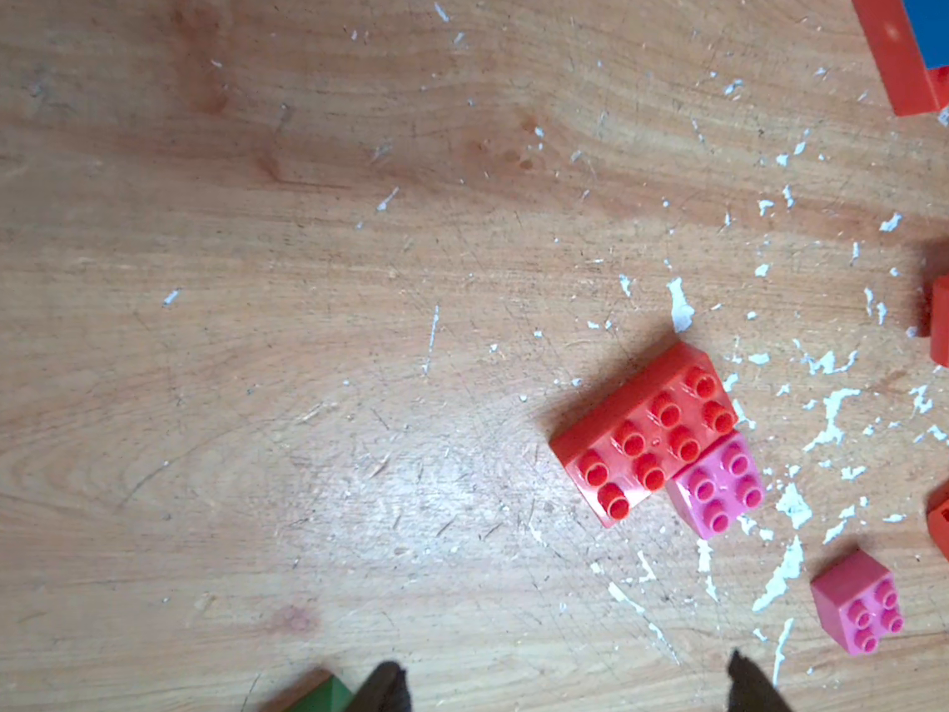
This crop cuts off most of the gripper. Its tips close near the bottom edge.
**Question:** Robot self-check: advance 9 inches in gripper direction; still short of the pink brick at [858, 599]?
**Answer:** no

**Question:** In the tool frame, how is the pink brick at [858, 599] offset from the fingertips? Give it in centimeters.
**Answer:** You'd move 13.7 centimeters right, 11.5 centimeters down and 12.2 centimeters forward.

